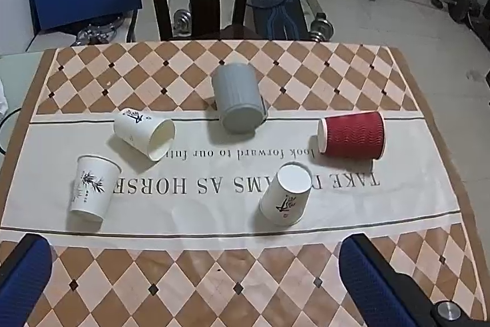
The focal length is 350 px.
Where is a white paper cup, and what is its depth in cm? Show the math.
Location: (94, 187)
Edge pixels: (81, 216), (102, 156)
Apparent span = sqrt((102 - 81)^2 + (216 - 156)^2) = 64 px
True span: about 9.2 cm
Distance from the camera = focal length * true span / apparent span = 350 * 9.2 / 64 = 50.3 cm
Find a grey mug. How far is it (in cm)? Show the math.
Location: (238, 98)
Edge pixels: (231, 63), (247, 134)
Apparent span = sqrt((247 - 231)^2 + (134 - 63)^2) = 73 px
True span: about 12.6 cm
Distance from the camera = focal length * true span / apparent span = 350 * 12.6 / 73 = 60.4 cm
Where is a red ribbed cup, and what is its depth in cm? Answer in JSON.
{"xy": [352, 135], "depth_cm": 53.0}
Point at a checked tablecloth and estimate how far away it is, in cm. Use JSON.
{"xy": [191, 295], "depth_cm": 44.2}
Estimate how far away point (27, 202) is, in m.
0.53
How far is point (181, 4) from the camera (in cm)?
200.7
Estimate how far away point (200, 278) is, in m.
0.46
